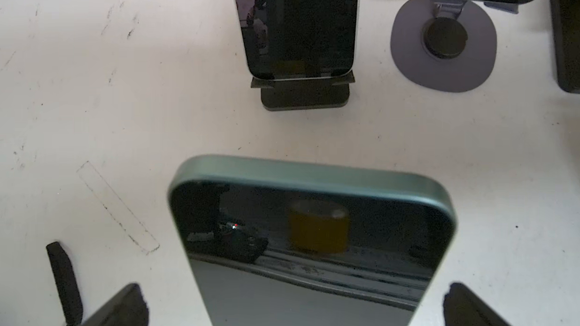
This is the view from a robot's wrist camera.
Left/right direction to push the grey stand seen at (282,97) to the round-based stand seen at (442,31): right.
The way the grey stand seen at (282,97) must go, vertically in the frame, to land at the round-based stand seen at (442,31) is up.
